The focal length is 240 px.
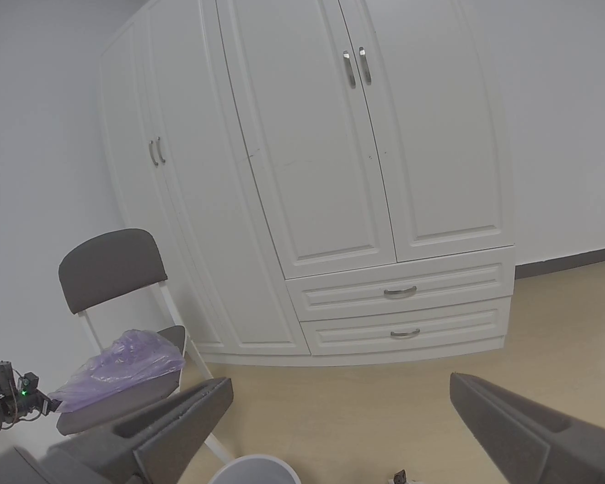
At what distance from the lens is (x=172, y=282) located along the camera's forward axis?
1069 millimetres

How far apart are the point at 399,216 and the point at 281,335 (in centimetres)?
67.3

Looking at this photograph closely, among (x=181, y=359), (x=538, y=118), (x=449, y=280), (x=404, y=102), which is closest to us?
(x=181, y=359)

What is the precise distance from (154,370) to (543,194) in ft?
5.835

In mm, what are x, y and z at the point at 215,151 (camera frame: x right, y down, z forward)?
(-310, -315, 801)

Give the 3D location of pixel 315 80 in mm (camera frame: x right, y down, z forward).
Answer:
(26, -480, 633)

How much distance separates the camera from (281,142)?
722 mm

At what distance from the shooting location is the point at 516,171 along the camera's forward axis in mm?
903

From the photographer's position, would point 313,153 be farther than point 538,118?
No

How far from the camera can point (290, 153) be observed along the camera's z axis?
72.3 cm

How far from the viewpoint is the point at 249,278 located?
35.99 inches

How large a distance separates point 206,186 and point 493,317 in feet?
3.780

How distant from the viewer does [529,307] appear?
0.801 m

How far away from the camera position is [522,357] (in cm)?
59.1

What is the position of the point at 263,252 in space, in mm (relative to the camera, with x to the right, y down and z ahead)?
(-140, 38, 857)

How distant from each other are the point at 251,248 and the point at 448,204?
0.677m

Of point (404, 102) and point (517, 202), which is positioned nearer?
point (404, 102)

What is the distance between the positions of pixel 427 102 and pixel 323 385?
105.4cm

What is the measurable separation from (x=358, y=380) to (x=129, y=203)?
4.238 feet

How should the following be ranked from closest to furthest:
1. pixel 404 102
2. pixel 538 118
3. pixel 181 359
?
pixel 181 359, pixel 404 102, pixel 538 118

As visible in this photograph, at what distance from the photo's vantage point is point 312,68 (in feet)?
2.049

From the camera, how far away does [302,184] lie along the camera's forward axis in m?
0.740

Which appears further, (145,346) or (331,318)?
(331,318)
